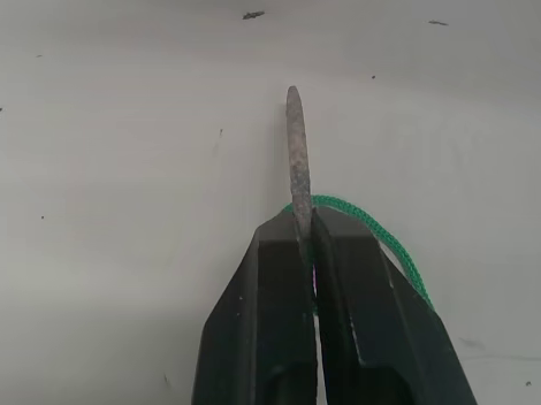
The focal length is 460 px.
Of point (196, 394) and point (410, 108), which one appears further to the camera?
point (410, 108)

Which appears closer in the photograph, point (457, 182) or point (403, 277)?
point (403, 277)

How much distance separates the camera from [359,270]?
0.230 feet

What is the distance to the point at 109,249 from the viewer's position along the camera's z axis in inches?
4.18

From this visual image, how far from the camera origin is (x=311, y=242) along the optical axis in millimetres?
85

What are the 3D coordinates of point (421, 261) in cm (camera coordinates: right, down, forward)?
(3.6, 1.4, 10.8)

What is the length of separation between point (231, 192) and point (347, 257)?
0.05 meters

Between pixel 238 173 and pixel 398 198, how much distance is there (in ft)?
0.13

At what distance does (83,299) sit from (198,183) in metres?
0.04

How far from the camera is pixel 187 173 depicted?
0.376 ft

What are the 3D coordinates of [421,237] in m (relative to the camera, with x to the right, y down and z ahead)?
(0.037, 0.008, 0.110)

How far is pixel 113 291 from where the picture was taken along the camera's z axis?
3.97 inches

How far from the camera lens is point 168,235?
108mm

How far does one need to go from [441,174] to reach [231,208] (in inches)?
2.15

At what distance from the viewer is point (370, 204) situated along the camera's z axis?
113 millimetres

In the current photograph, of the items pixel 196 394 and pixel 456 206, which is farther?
pixel 456 206

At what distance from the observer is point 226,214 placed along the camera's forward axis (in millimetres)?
110
